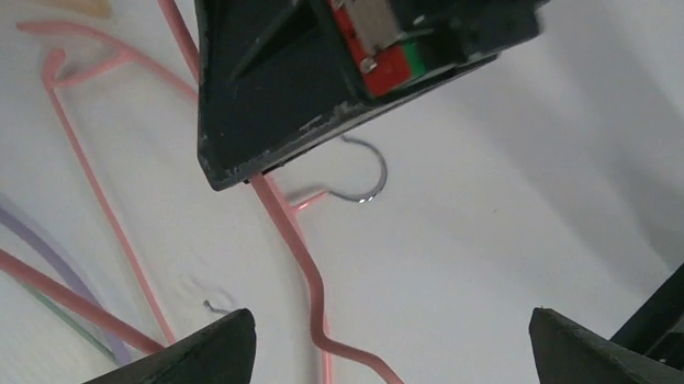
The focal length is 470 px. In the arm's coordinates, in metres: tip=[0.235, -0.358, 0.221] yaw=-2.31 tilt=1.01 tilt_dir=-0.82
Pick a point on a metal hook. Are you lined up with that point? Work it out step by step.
Metal hook: pixel (361, 198)
Where the gripper would land if it went straight down: (358, 321)
Offset right in the picture: about 0.001 m
Offset up in the picture: about 0.094 m
Picture right, in the arm's axes = (cos(yaw), sin(yaw)) = (cos(-2.31), sin(-2.31)) = (-0.674, -0.739)
Picture up, in the arm's axes = (-sin(yaw), cos(yaw)) = (0.739, -0.674)
Move = offset right * picture right + offset up * picture up = 0.001 * (-0.674, -0.739) + 0.094 * (0.739, -0.674) = (0.069, -0.064) m
Target = tip + move = (0.235, -0.358) + (0.069, -0.064) = (0.304, -0.422) m
Length of the move = sqrt(0.069^2 + (-0.064)^2) = 0.094 m
Lined up (within 0.02 m)? 0.094 >= 0.02, so no
